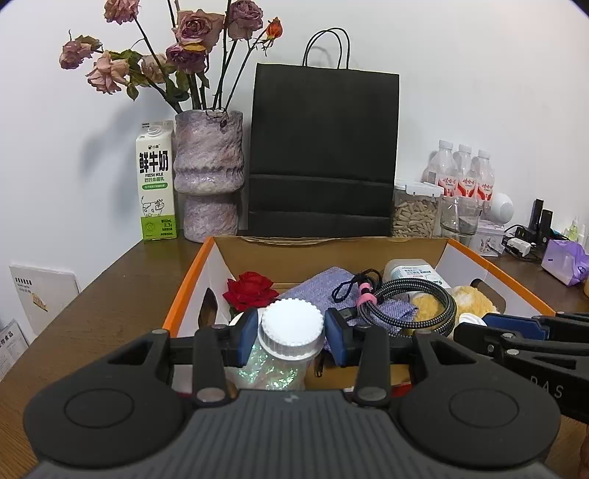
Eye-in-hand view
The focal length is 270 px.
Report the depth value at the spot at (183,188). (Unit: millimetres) Estimated at 443 millimeters.
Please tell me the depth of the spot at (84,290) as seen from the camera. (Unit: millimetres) It's about 304 millimeters away.
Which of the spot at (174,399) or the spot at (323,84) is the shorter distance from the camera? It looks like the spot at (174,399) is nearer.
